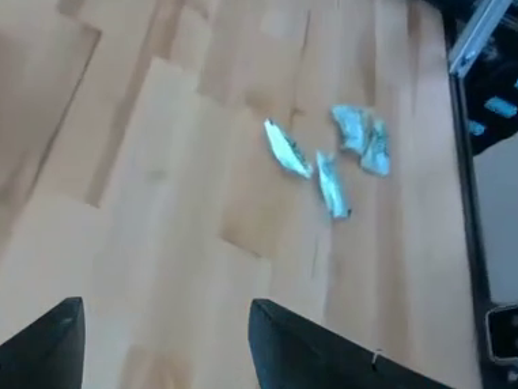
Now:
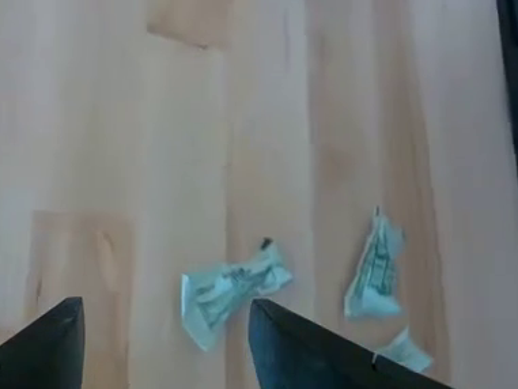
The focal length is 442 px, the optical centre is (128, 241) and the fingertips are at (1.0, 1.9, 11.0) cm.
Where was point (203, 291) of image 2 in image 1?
out of view
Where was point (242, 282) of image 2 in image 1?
out of view
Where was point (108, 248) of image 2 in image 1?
[172, 382]
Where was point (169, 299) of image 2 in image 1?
out of view
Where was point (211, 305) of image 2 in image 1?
out of view
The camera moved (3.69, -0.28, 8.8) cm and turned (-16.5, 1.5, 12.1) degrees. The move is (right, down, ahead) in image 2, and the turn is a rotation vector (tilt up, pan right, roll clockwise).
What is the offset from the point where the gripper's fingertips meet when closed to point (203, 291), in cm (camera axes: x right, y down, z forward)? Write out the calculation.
In image 1: out of view, so can't triangulate
Depth by eye ≈ 18.9 cm
Right of the camera = (x − centre x) × depth / focal length = (203 − 128) × 18.9 / 442 = 3.2 cm
Down from the camera = (y − centre y) × depth / focal length = (291 − 241) × 18.9 / 442 = 2.1 cm
Offset = (right, down, depth) − fingertips = (3.2, 2.1, 18.9) − (1.0, 1.9, 11.0) = (2.2, 0.2, 7.9) cm
If I closed now, would that point be between the fingertips? no
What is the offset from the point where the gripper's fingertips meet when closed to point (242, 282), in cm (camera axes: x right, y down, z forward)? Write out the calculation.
In image 1: out of view, so can't triangulate
Depth by eye ≈ 19.2 cm
Right of the camera = (x − centre x) × depth / focal length = (242 − 128) × 19.2 / 442 = 5.0 cm
Down from the camera = (y − centre y) × depth / focal length = (282 − 241) × 19.2 / 442 = 1.8 cm
Offset = (right, down, depth) − fingertips = (5.0, 1.8, 19.2) − (1.0, 1.9, 11.0) = (4.0, -0.1, 8.2) cm
If I closed now, would that point be between the fingertips? no
